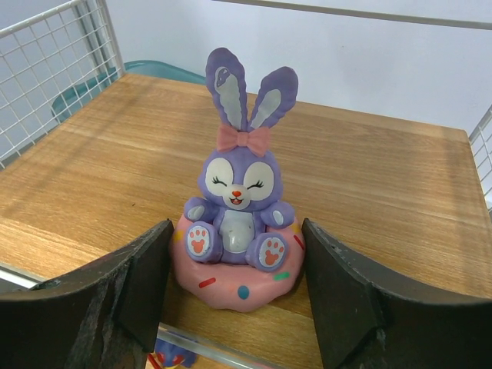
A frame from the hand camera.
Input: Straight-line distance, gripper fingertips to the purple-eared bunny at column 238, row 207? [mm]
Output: 25 mm
